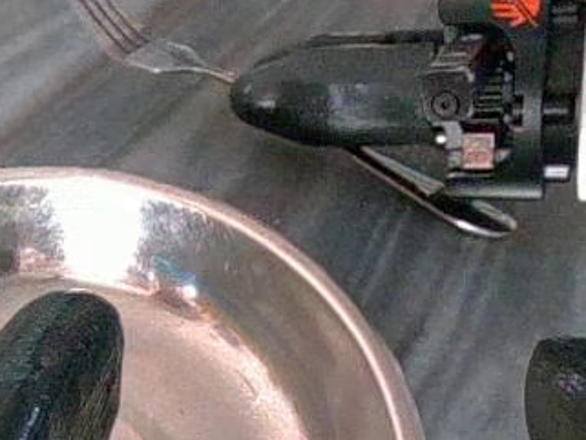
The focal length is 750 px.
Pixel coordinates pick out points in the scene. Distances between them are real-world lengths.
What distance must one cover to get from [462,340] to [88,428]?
0.429ft

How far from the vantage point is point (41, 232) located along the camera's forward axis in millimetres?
179

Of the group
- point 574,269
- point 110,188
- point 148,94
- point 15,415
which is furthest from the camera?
point 148,94

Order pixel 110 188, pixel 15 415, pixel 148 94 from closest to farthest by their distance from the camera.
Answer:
pixel 15 415 → pixel 110 188 → pixel 148 94

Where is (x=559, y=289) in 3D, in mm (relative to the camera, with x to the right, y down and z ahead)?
(77, 20, 214)

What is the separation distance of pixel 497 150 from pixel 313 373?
0.258ft

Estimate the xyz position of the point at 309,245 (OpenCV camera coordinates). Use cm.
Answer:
(0.5, 0.8, 21.7)

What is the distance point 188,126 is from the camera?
0.25 metres

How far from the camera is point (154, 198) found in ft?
0.60

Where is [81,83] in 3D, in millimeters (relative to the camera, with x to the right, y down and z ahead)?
(-76, -49, 269)

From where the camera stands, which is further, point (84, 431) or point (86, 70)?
point (86, 70)

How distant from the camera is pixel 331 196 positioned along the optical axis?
233 millimetres

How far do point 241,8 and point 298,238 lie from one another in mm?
139

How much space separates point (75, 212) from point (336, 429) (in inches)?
3.22

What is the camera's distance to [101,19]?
30.3cm

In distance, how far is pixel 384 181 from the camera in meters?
0.24

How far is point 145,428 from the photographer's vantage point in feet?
0.53

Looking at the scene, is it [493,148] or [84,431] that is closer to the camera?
[84,431]

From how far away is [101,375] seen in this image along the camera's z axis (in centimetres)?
9.4

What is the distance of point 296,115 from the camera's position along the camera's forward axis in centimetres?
23.8

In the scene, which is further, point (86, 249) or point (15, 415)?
point (86, 249)

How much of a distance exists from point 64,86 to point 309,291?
0.456 ft

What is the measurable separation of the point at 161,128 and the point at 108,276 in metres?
0.08
